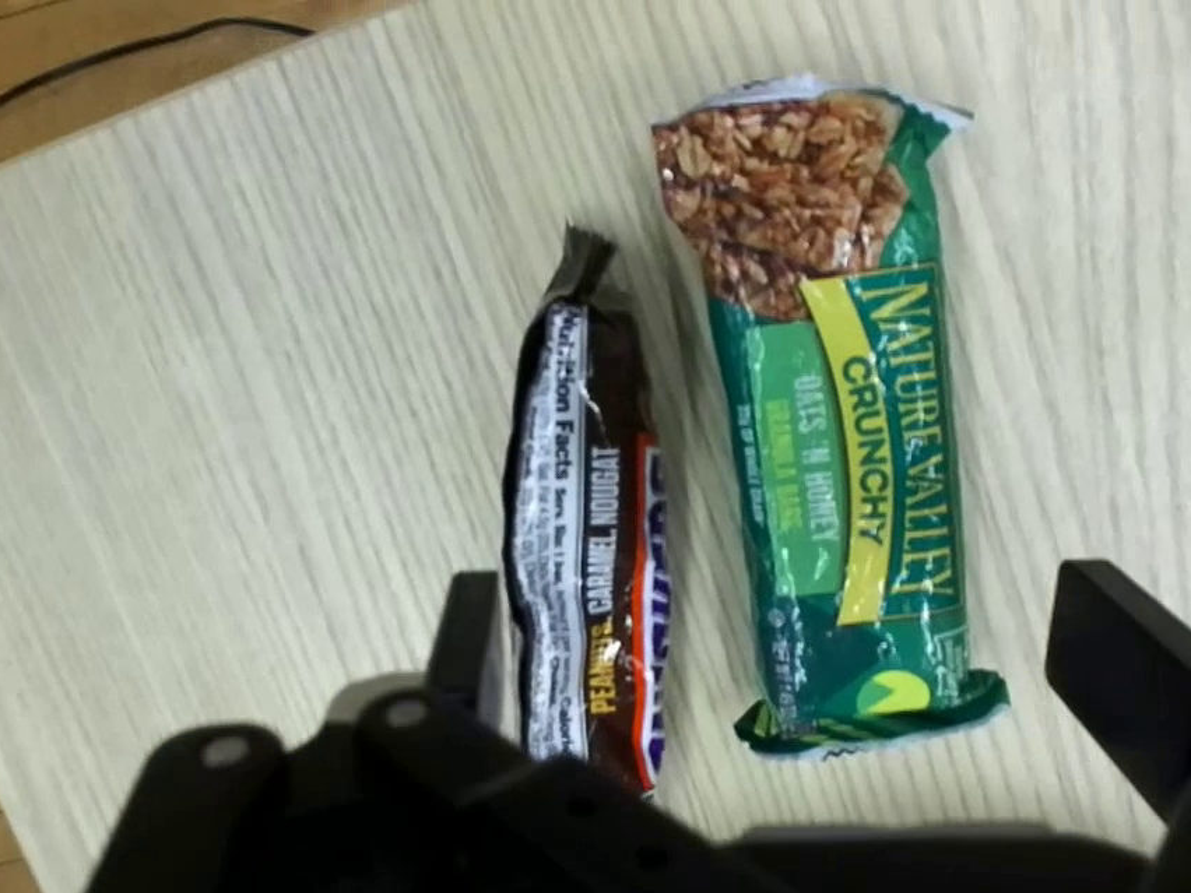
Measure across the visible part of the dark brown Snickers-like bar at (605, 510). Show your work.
Actual size ~ 3.3 cm
Endpoints: (504, 515), (666, 508)
Size in the image = sqrt((666 - 504)**2 + (515 - 508)**2) = 162 px
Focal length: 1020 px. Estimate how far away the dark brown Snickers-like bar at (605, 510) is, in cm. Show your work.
Depth = focal length * actual size / size in the image = 1020 * 3.3 / 162 = 20.8 cm
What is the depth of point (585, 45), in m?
0.202
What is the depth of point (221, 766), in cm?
10.3
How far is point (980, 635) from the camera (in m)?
0.221
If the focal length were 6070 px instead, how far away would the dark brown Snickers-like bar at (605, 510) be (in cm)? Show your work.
Depth = focal length * actual size / size in the image = 6070 * 3.3 / 162 = 123.6 cm
